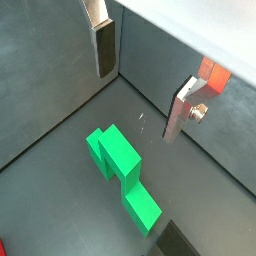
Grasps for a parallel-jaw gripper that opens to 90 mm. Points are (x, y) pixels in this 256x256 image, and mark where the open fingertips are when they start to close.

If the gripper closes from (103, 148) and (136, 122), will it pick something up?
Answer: No

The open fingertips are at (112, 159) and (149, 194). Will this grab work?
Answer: No

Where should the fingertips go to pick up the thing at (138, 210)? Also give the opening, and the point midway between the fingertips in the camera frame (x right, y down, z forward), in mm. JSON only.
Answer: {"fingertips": [[89, 165], [141, 150]], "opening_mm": 84, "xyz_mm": [-14, 34, 247]}

